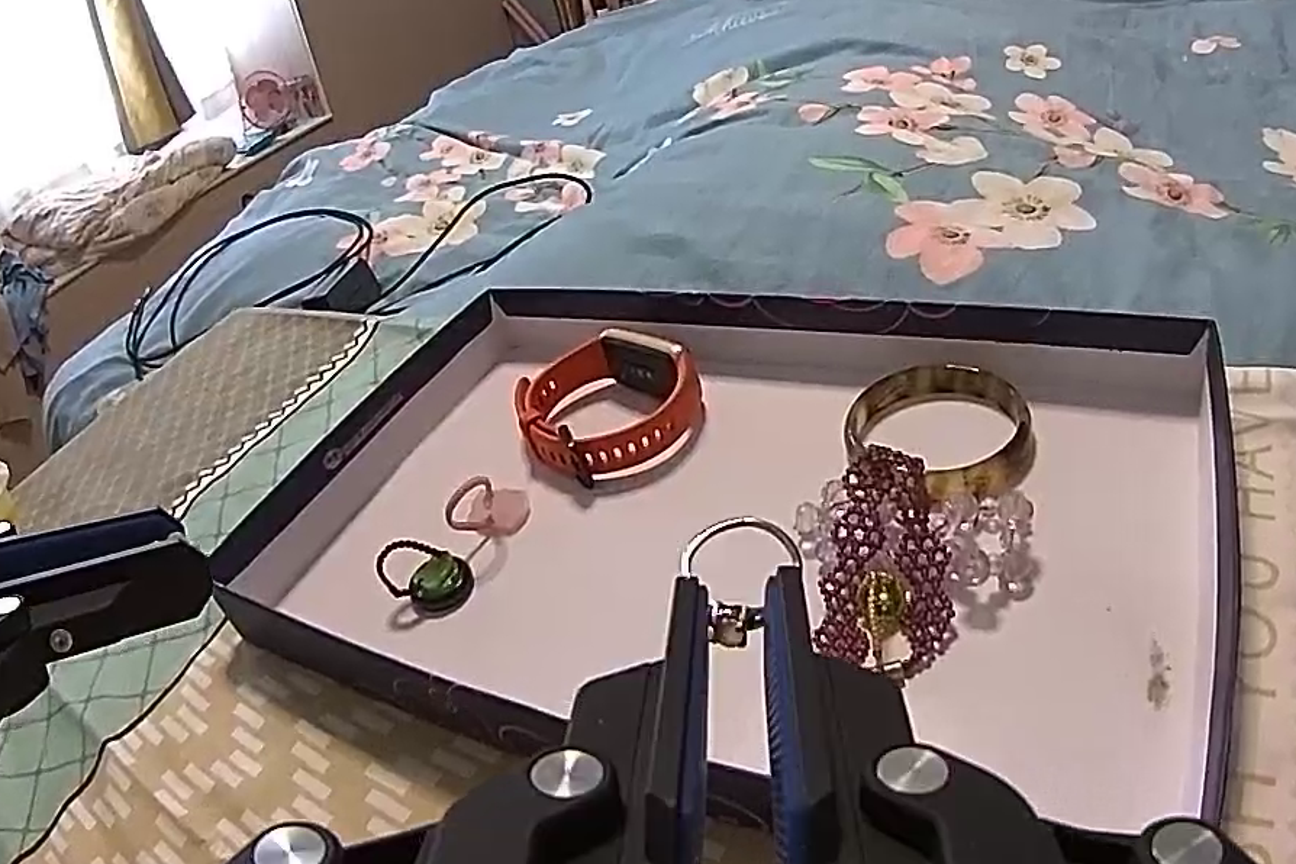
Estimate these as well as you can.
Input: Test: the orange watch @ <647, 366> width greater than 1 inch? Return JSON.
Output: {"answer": true}
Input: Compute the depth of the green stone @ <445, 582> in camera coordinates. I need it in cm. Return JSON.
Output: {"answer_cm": 26.8}
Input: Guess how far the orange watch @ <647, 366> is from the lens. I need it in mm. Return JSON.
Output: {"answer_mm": 329}
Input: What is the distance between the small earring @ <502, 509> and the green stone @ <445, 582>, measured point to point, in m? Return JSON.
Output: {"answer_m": 0.035}
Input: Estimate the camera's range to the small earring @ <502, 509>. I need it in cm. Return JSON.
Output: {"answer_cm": 29.3}
